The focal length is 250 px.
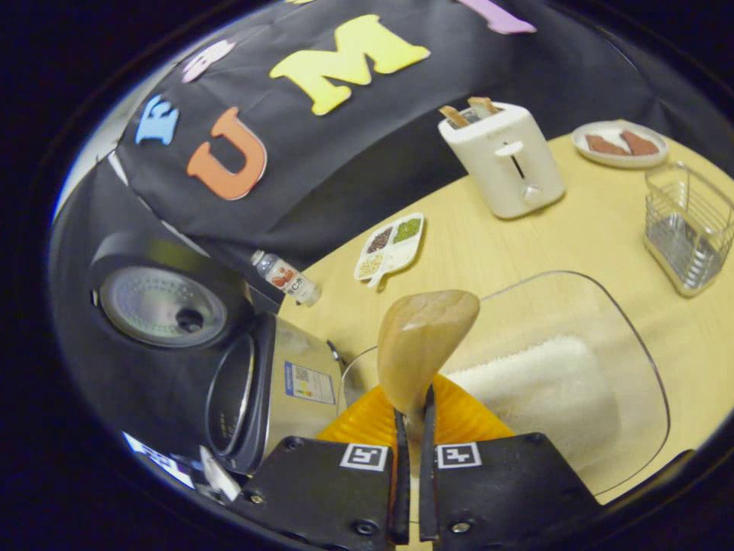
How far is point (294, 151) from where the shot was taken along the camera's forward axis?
60.1 centimetres

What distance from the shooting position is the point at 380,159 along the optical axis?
1.930 ft

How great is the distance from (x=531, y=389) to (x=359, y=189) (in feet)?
2.148

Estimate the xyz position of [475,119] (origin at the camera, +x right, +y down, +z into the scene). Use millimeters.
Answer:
(167, -307, 309)

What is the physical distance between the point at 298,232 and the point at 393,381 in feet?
2.513

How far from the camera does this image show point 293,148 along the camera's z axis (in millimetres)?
596

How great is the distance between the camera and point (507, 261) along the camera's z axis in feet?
0.940

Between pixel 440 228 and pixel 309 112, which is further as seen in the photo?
pixel 309 112

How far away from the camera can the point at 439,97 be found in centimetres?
43.8

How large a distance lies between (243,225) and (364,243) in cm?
48.1

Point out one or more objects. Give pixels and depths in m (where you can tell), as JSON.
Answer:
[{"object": "wire chopstick holder", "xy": [688, 226]}, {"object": "clear tray", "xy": [608, 360]}, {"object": "cooker", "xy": [279, 390], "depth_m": 0.214}, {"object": "wooden spoon", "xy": [420, 344], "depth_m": 0.081}, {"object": "white toaster", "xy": [505, 157], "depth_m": 0.230}, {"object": "small bottle", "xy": [287, 278], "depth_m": 0.535}]

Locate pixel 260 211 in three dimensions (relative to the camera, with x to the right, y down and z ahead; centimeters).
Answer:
(-36.4, -23.9, 74.9)

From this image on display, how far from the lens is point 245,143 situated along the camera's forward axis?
588mm

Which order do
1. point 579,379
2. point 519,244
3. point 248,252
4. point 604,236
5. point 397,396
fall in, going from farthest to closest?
point 248,252 → point 519,244 → point 604,236 → point 579,379 → point 397,396

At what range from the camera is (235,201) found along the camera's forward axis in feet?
2.391

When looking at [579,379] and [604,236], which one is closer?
[579,379]

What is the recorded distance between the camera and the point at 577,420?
0.112 m

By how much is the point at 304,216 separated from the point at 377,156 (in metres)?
0.309
